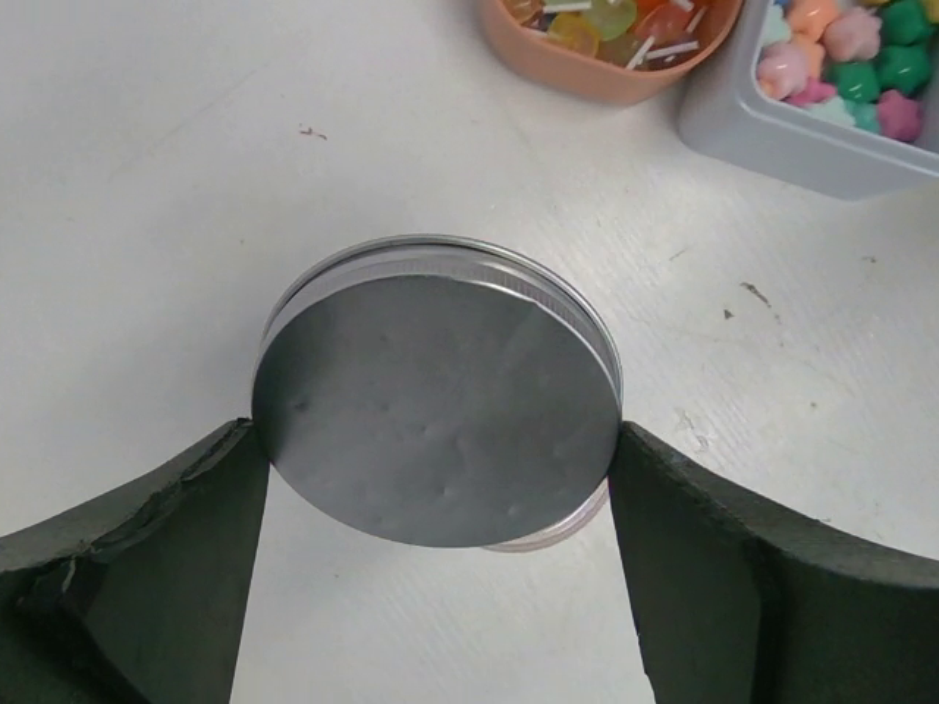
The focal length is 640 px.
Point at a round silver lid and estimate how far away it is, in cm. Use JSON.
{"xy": [436, 382], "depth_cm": 12.9}
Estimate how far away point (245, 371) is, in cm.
29.0
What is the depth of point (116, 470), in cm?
29.1
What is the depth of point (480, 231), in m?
0.288
